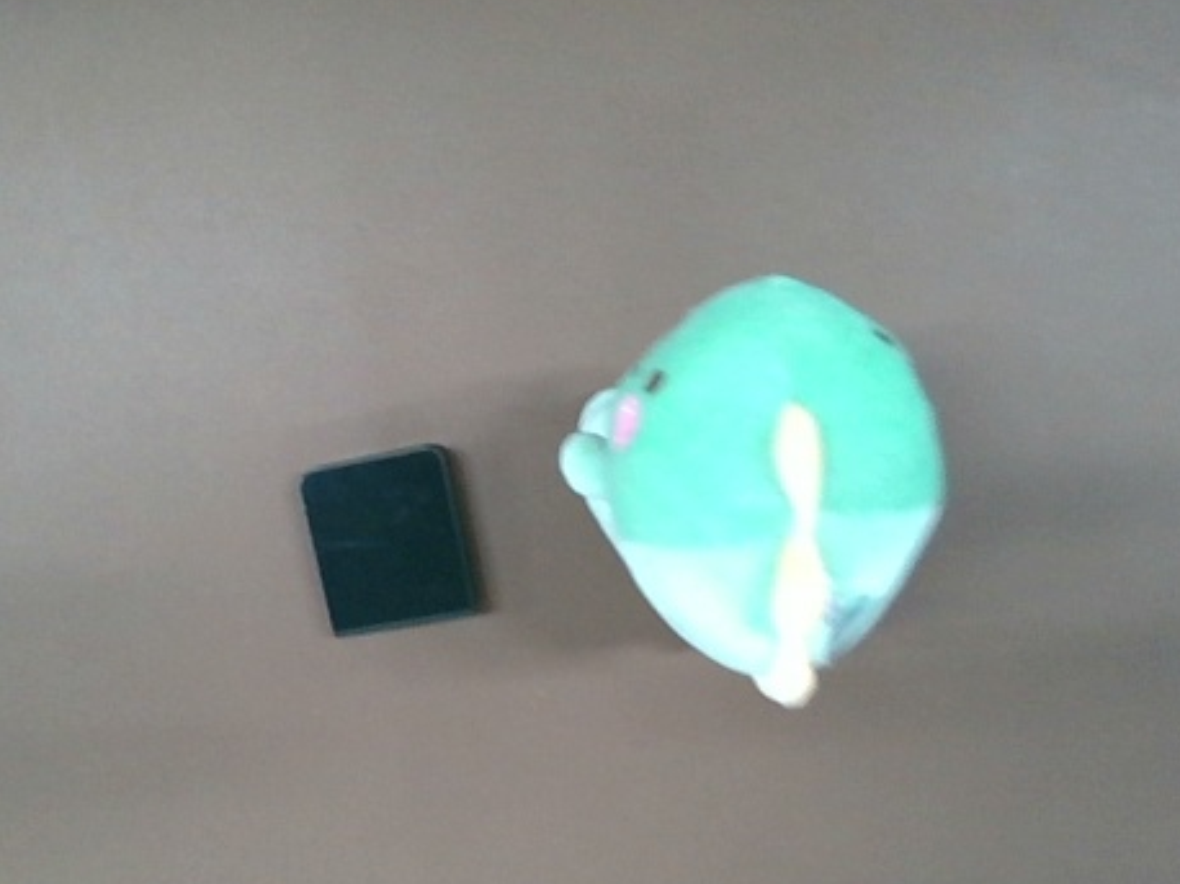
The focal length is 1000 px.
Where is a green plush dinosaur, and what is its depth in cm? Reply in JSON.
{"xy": [756, 467], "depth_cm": 28.6}
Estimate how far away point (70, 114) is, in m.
0.47
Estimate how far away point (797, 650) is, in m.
0.30
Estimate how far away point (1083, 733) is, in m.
0.46
